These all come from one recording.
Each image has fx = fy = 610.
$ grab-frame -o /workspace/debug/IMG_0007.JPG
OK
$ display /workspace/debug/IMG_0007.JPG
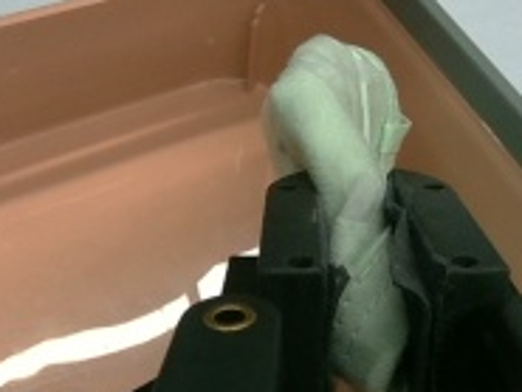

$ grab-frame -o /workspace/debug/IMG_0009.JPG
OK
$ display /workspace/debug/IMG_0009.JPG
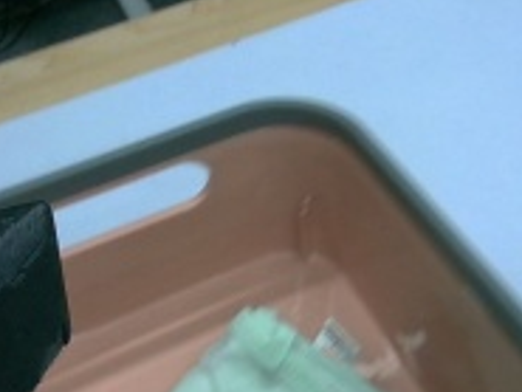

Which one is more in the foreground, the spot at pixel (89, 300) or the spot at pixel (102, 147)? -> Of the spot at pixel (89, 300) and the spot at pixel (102, 147), the one in front from the camera's view is the spot at pixel (89, 300).
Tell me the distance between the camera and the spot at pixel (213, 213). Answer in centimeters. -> From the lens, the spot at pixel (213, 213) is about 26.9 cm away.
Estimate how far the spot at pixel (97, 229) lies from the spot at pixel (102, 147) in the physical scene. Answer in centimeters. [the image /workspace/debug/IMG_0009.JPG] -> The direct distance between the spot at pixel (102, 147) and the spot at pixel (97, 229) works out to 6.4 cm.
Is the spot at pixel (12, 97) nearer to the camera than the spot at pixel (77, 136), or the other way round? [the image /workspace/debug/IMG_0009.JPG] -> Between the spot at pixel (77, 136) and the spot at pixel (12, 97), the one closer to the camera is the spot at pixel (77, 136).
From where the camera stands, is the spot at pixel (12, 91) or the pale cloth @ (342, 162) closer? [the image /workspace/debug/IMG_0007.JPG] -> Looking at the spot at pixel (12, 91) and the pale cloth @ (342, 162), the camera sits closer to the pale cloth @ (342, 162).
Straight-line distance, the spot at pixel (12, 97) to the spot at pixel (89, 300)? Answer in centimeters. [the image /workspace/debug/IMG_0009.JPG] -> From the spot at pixel (12, 97) to the spot at pixel (89, 300) it is 23.2 cm.
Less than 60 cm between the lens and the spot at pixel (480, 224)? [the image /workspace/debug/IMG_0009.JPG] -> Yes
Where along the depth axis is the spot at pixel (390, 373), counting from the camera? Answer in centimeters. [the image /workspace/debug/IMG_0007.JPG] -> The spot at pixel (390, 373) has a depth from the camera of 8.8 cm.
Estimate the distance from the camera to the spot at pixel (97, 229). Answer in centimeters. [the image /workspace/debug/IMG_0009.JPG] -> In camera coordinates, the spot at pixel (97, 229) has a depth of 32.8 cm.
